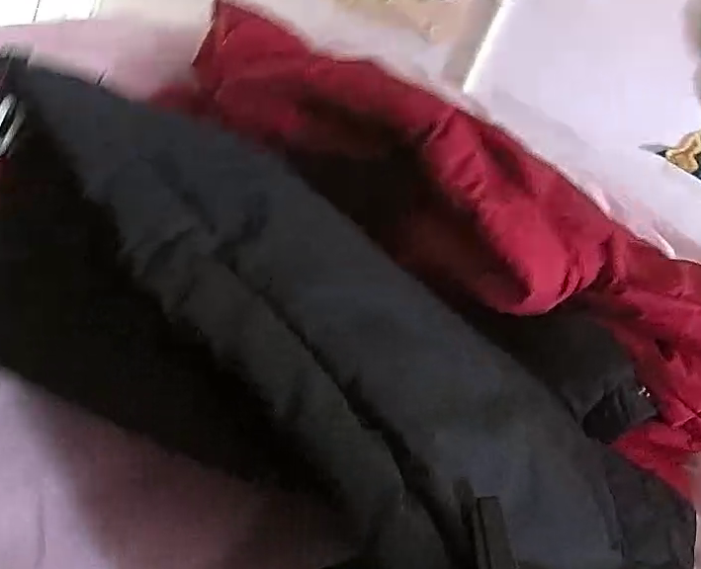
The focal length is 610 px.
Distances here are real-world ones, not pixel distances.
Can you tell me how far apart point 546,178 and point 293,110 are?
15.7 centimetres

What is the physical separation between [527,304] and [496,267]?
24mm

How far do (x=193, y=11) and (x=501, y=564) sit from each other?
47.89 inches

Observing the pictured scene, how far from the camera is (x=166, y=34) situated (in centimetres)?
50.6

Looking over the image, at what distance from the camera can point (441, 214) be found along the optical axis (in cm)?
31.0

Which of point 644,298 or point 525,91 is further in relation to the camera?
point 525,91

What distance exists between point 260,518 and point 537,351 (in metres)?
0.174

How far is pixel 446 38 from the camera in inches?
32.82

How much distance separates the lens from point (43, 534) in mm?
142

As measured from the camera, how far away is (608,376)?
0.290 meters

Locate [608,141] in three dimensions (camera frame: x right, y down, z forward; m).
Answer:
(0.337, -0.199, 0.745)

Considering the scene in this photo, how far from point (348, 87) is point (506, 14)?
563 mm

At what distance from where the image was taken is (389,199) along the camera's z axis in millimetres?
326

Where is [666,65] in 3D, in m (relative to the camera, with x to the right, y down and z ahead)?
(0.395, -0.297, 0.674)

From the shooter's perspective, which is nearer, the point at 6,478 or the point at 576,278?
the point at 6,478

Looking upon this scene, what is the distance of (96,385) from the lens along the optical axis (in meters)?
0.176

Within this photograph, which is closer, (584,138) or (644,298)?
(644,298)

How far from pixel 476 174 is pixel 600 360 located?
0.115 meters

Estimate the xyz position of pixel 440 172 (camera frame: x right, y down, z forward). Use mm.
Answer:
(44, -57, 300)

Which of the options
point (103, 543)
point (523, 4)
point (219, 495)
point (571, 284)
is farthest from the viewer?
point (523, 4)

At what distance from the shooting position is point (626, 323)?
1.028ft

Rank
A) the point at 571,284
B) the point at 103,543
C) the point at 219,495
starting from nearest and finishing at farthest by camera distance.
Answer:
1. the point at 103,543
2. the point at 219,495
3. the point at 571,284

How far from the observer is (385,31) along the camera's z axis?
88.4 centimetres
